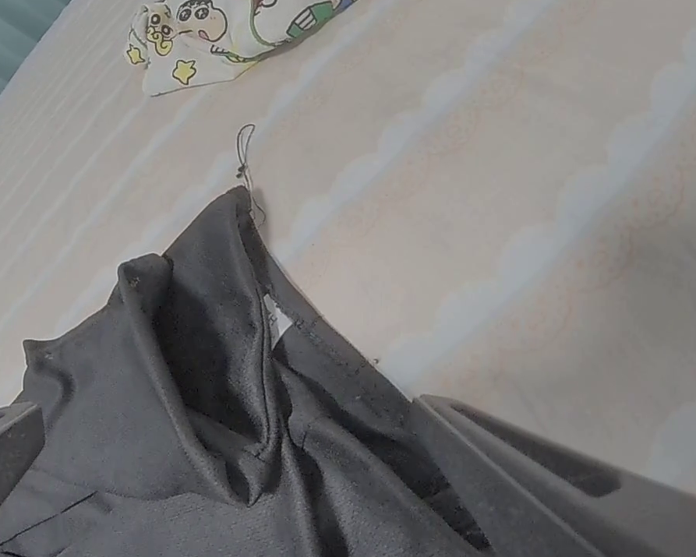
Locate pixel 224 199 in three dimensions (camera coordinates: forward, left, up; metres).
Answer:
(0.194, 0.061, 0.039)

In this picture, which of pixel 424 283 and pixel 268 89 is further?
pixel 268 89

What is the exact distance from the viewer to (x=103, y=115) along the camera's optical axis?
1.108ft

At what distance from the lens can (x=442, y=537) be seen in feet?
0.362

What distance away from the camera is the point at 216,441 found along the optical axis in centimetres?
14.0

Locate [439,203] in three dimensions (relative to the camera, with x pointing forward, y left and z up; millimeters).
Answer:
(164, -37, 29)

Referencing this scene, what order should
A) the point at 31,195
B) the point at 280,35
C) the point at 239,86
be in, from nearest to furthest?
the point at 280,35, the point at 239,86, the point at 31,195

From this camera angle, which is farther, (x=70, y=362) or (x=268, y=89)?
(x=268, y=89)

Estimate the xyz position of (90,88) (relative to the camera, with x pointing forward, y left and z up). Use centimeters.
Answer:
(39.3, 31.1, 23.4)

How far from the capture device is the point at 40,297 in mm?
281

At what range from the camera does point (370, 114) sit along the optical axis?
190 millimetres

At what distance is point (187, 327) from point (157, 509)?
0.084 meters

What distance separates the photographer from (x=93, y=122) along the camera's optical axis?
34.5 cm

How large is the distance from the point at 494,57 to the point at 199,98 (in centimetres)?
20.0

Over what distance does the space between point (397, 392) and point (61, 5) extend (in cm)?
162.6

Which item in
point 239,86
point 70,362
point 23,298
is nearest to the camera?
point 70,362

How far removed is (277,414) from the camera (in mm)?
155

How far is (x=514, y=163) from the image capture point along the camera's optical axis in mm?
154

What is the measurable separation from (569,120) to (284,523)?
179 millimetres

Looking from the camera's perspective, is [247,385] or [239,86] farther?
[239,86]

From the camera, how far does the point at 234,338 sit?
6.77 inches

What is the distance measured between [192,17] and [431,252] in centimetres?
22.5

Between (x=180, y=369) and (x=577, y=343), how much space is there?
0.504ft
